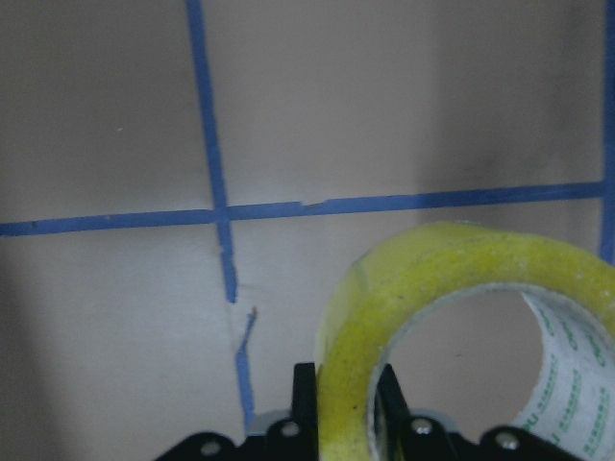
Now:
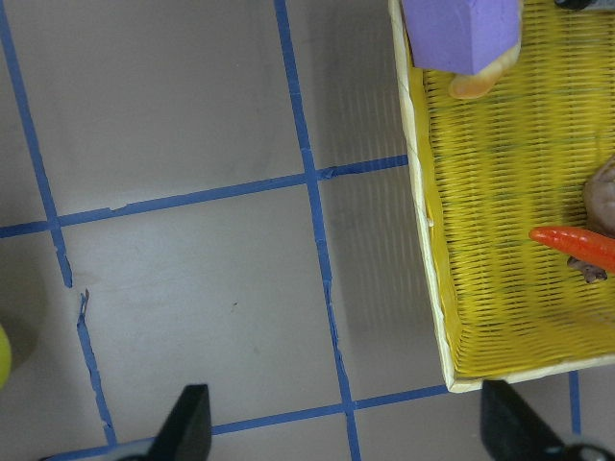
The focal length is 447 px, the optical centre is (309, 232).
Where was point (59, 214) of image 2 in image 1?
[230, 203]
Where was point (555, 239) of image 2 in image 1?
out of view
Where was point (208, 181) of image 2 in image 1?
[451, 177]
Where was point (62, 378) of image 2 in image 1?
[206, 414]
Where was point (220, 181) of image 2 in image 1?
[469, 180]
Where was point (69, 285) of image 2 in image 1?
[232, 300]
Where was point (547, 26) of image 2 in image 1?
out of view
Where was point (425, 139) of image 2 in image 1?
out of view
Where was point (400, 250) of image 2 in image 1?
out of view
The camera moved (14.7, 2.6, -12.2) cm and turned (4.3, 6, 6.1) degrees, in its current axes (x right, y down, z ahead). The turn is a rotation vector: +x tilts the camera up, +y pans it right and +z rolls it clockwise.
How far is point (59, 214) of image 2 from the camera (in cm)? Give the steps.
Same point in image 1: (230, 203)
Lens distortion: small
With the camera's turn undone = (230, 203) rotated by (-4.3, -6, -6.1) degrees = (180, 248)
Disparity in x = 180 − 59 = 121 px
Pixels from centre = 180 − 309 = -129 px
Depth = (focal length × move right − pixels from centre × move ahead) ÷ disparity = (447 × 14.7 − (-129) × (-12.2)) ÷ 121 = (6570.9 − 1573.8) ÷ 121 = 4997.1 ÷ 121 = 41.3 cm
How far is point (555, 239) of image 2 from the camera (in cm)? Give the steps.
Same point in image 1: out of view, so can't triangulate
Depth by eye ≈ 36.1 cm
